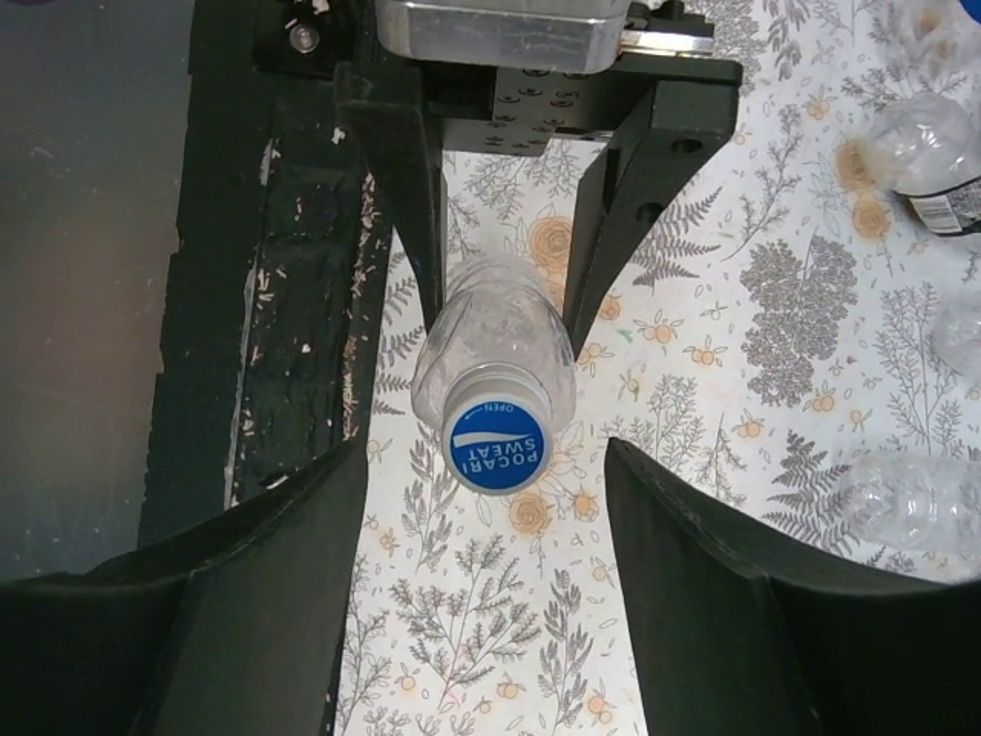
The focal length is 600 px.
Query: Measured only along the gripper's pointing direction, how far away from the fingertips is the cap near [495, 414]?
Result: approximately 0.011 m
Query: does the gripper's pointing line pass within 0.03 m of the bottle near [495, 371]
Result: yes
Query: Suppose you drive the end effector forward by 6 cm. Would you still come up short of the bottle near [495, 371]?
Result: no
